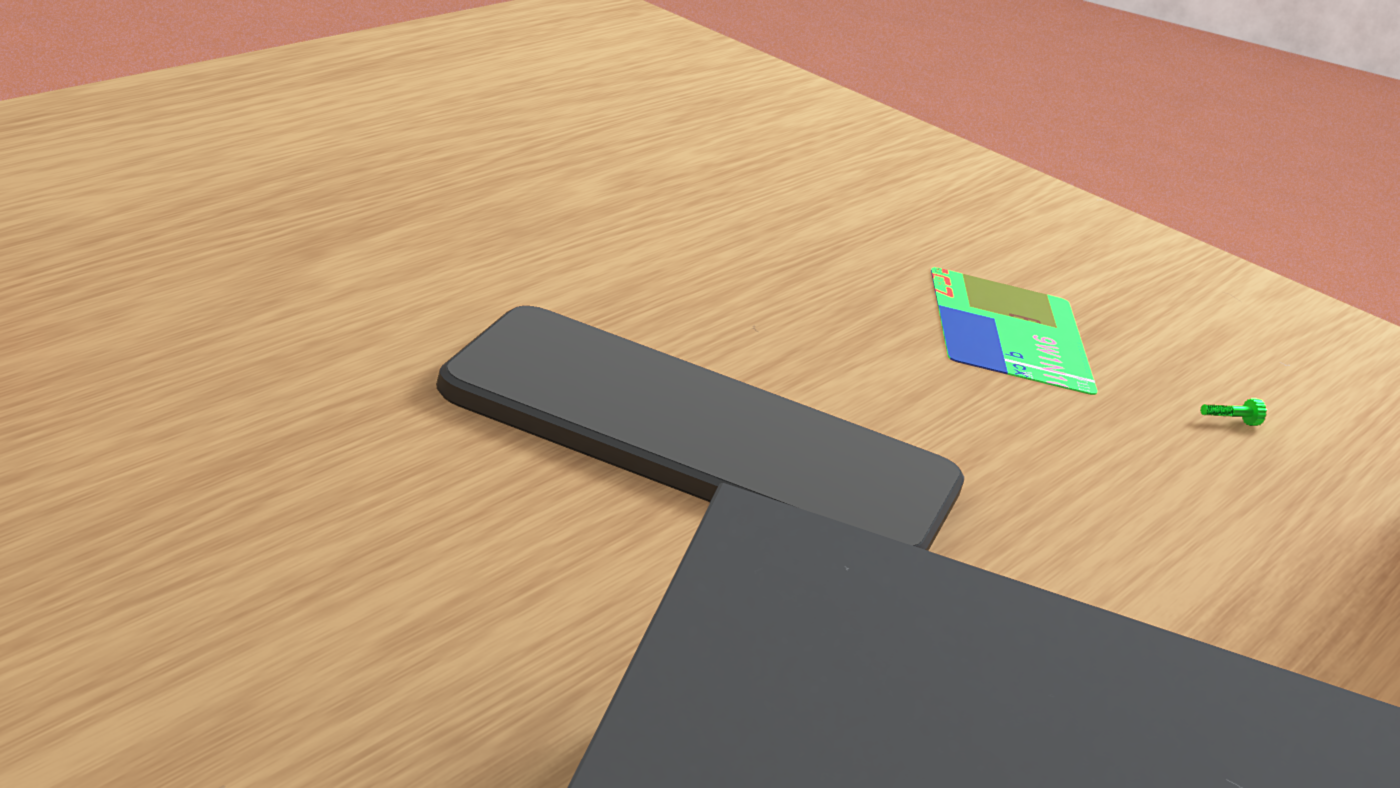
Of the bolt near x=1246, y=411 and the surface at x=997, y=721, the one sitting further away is the bolt near x=1246, y=411.
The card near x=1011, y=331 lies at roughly 91.6 cm from the camera.
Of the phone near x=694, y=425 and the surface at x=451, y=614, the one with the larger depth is the phone near x=694, y=425.
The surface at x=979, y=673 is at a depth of 54.9 cm.
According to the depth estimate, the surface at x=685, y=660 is 52.2 cm from the camera.
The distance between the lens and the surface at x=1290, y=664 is 73.6 cm.
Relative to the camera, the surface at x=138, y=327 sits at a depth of 74.1 cm.
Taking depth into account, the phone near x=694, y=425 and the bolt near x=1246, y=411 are 23.3 cm apart.
